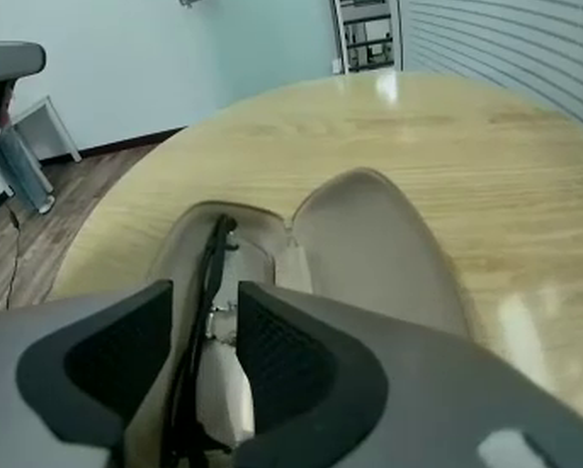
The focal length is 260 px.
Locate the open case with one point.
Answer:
[381, 237]

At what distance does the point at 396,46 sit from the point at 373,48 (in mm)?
1318

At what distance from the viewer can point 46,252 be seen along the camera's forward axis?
3.730ft

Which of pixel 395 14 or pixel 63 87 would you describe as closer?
pixel 395 14

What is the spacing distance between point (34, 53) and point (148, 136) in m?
2.075

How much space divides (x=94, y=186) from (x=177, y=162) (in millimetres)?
1843

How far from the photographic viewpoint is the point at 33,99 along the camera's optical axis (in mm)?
1318

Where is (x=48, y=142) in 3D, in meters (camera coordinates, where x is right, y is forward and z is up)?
(-2.401, 1.687, 0.795)

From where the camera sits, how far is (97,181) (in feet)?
5.218

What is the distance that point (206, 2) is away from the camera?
106.0cm

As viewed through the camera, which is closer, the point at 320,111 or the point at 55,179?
the point at 320,111

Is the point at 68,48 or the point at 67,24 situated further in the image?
the point at 68,48

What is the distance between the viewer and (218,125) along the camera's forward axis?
35.1 cm

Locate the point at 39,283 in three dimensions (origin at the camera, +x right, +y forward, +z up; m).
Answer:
(-1.301, 0.998, -0.379)

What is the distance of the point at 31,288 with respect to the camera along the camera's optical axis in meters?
0.970

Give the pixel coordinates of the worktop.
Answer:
[543, 186]

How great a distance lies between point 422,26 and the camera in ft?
1.730

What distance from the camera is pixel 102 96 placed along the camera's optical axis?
143.7 centimetres

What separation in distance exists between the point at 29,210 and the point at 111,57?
149.6 cm

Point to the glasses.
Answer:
[215, 245]
